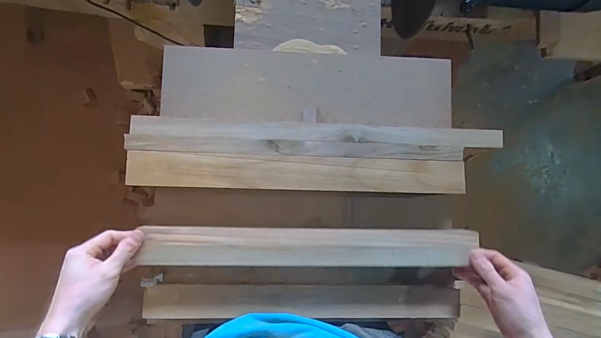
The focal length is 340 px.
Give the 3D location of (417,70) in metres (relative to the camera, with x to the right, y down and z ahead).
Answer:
(0.185, -0.157, 0.544)

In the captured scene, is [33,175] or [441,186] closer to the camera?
[441,186]

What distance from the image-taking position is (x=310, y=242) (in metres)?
0.49

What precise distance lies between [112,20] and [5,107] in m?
0.65

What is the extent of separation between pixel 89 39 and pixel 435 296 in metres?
1.52

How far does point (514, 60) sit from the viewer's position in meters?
1.42

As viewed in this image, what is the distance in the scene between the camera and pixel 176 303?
48.4 cm

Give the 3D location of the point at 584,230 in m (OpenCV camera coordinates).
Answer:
(1.102, 0.240, 1.332)

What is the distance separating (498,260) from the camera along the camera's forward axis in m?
0.49

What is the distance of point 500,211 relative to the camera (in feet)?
4.53

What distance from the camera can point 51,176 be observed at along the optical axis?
152.6cm

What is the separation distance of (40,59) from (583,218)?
221.2 cm

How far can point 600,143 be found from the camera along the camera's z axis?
143.4 cm

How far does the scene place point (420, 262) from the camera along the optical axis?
0.47 meters

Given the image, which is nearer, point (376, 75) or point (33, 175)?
point (376, 75)

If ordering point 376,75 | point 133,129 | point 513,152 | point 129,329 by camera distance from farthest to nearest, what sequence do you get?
point 513,152 → point 129,329 → point 376,75 → point 133,129

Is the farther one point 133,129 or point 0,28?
point 0,28

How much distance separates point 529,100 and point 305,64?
4.381ft

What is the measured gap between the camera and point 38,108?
1.41 m

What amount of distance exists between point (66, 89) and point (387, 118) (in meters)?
1.46

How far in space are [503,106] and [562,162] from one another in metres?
0.32

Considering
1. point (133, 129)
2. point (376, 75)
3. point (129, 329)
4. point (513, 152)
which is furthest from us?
point (513, 152)

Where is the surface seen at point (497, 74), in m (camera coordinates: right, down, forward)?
(0.840, -0.401, 1.464)
